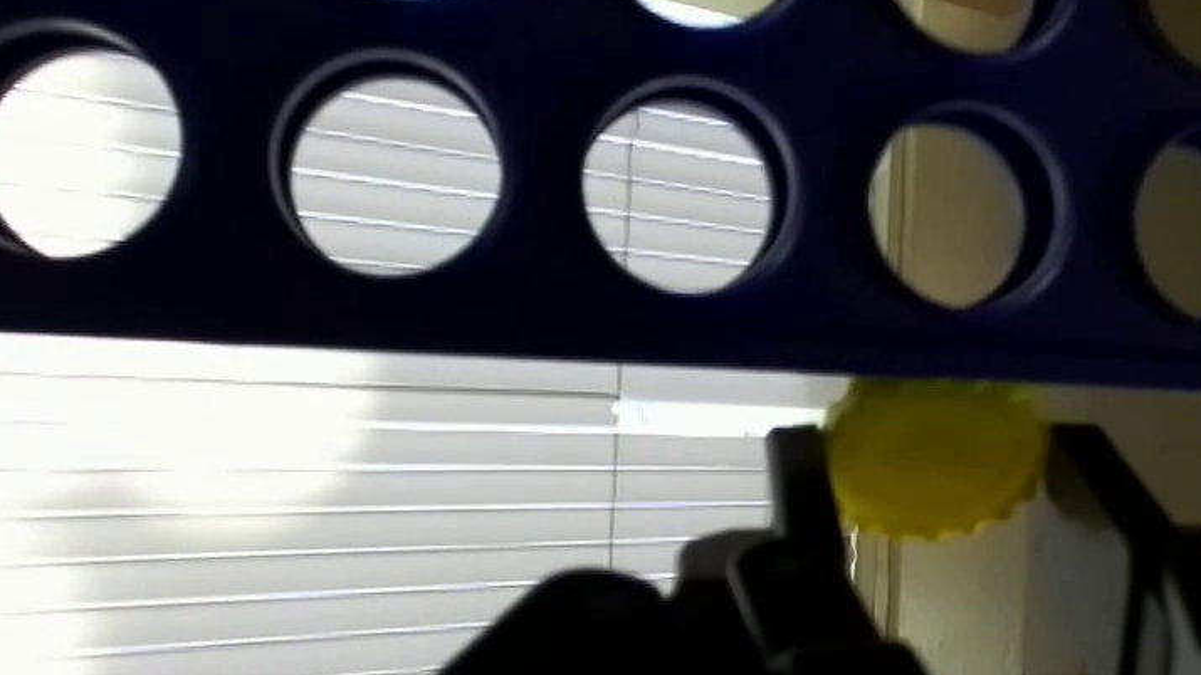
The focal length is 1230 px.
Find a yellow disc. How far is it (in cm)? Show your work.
Location: (936, 477)
Edges: (935, 380), (935, 541)
Apparent size = 541 − 380 = 161 px
Real size ≈ 2.2 cm
Distance = focal length × real size ÷ apparent size = 1230 × 2.2 ÷ 161 = 16.8 cm
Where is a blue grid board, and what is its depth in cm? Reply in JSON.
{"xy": [813, 56], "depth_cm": 15.5}
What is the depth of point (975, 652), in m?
0.82
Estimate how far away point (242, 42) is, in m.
0.14
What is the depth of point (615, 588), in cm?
11.8
